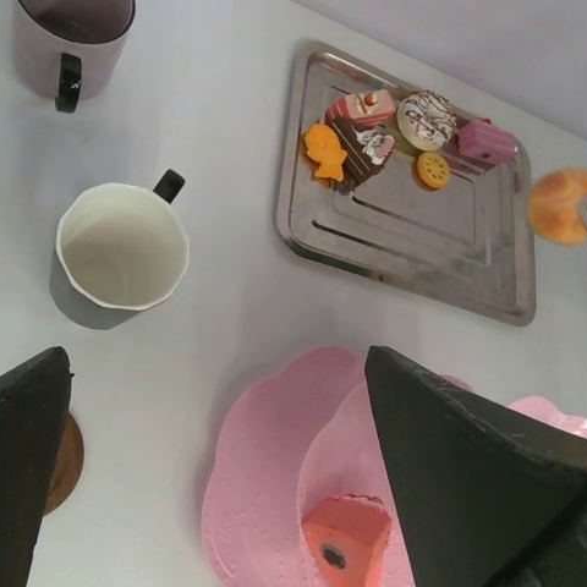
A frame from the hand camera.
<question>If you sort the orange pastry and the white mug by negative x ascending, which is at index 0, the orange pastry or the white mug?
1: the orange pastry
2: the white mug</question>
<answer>1</answer>
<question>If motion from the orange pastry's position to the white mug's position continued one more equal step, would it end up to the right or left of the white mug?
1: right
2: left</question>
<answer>2</answer>
